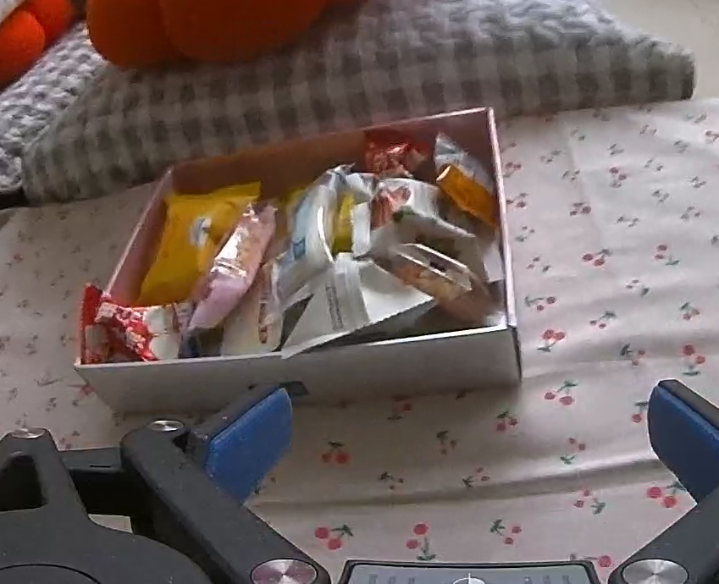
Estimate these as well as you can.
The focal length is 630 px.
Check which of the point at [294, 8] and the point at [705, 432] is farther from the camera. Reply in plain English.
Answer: Looks like the point at [294, 8].
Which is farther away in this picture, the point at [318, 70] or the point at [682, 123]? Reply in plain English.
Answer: The point at [318, 70] lies farther out.
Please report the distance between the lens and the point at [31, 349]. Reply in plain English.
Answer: The depth is 45.5 cm.
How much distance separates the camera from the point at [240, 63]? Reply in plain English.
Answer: Approximately 53.1 cm.
